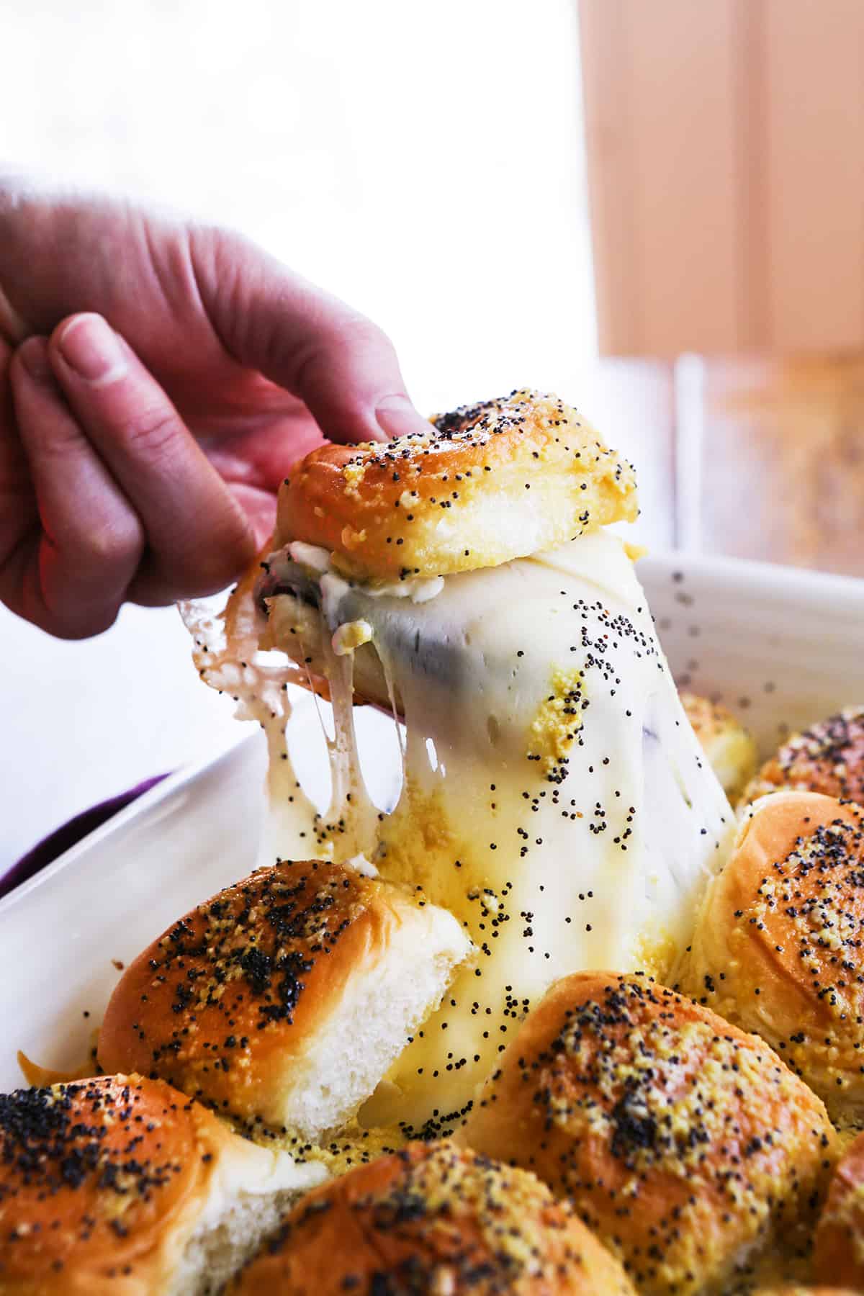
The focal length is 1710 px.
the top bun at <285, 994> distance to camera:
10 inches.
